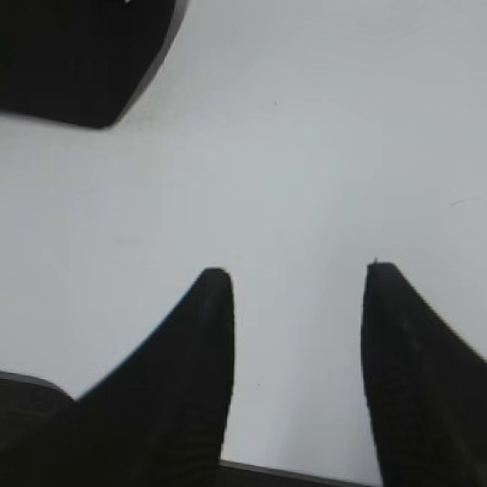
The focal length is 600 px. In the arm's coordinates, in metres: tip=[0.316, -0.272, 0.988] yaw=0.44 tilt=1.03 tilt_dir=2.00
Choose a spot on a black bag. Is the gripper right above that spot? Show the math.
Black bag: pixel (60, 14)
Where the gripper would land: (289, 485)
Offset right in the picture ~ -0.144 m
Offset up in the picture ~ 0.262 m
Picture right, in the arm's axes = (cos(yaw), sin(yaw)) = (cos(0.44), sin(0.44)) = (0.905, 0.426)
Picture up, in the arm's axes = (-sin(yaw), cos(yaw)) = (-0.426, 0.905)
Move = offset right * picture right + offset up * picture up = -0.144 * (0.905, 0.426) + 0.262 * (-0.426, 0.905) = (-0.242, 0.176) m
Target = tip + move = (0.316, -0.272) + (-0.242, 0.176) = (0.074, -0.096) m
Length of the move = sqrt((-0.242)**2 + 0.176**2) = 0.299 m
Lined up (within 0.02 m)? 0.299 >= 0.02, so no
